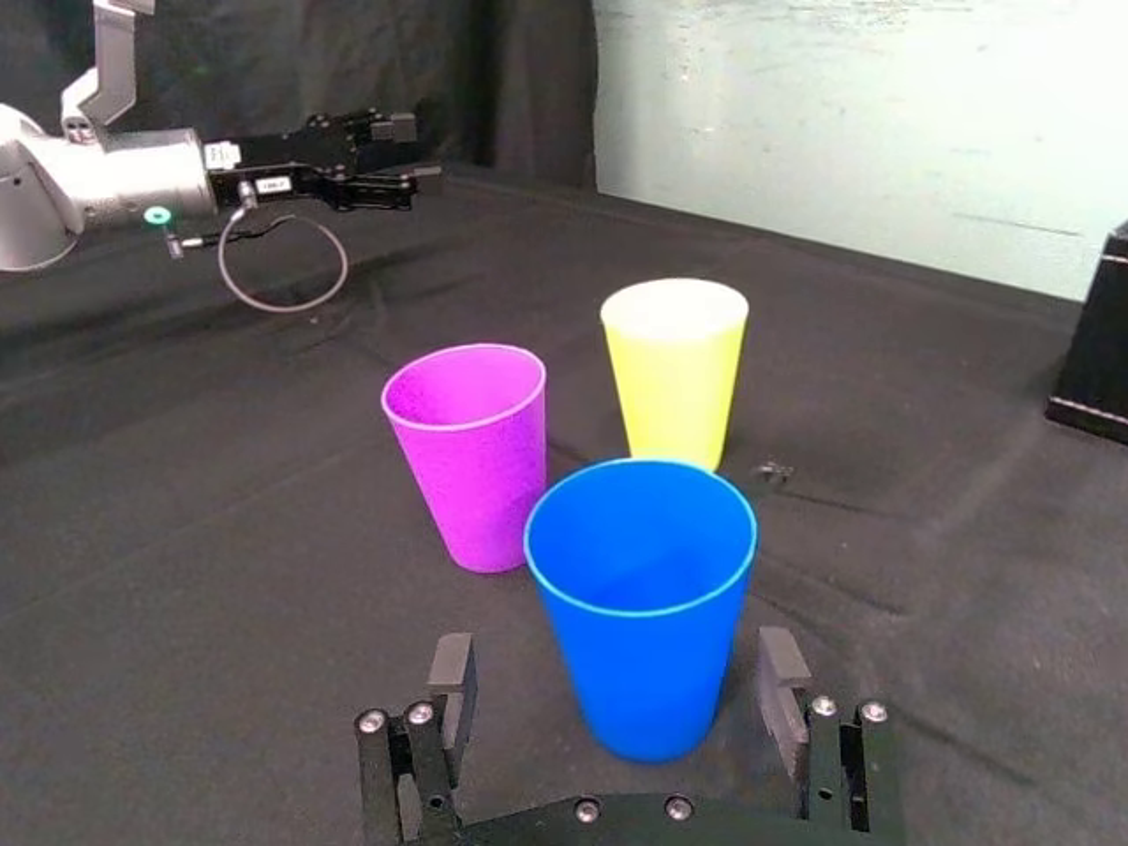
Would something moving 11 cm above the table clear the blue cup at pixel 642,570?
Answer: Yes.
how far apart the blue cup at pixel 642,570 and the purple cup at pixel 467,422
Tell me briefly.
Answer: Around 10.9 cm.
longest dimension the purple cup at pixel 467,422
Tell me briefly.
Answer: Around 9.2 cm long.
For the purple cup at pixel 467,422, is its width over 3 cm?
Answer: Yes.
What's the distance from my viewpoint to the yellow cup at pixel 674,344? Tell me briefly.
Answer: About 27.9 cm from the camera.
